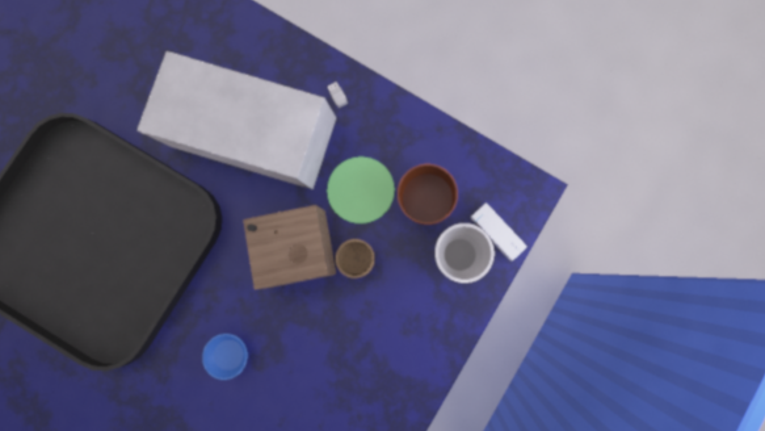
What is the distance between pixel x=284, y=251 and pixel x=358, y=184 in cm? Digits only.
14.2

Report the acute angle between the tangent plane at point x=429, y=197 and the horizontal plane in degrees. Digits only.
0

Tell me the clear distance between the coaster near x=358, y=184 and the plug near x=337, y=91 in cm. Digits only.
7.5

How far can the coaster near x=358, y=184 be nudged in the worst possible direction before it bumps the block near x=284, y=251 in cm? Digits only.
1.1

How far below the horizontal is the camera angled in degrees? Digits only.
83

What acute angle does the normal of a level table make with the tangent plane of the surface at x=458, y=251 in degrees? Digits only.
90

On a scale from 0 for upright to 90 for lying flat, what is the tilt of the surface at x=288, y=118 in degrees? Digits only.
90

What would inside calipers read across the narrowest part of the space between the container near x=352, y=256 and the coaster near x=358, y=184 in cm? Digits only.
2.5

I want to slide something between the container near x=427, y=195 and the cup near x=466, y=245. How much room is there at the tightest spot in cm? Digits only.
1.9

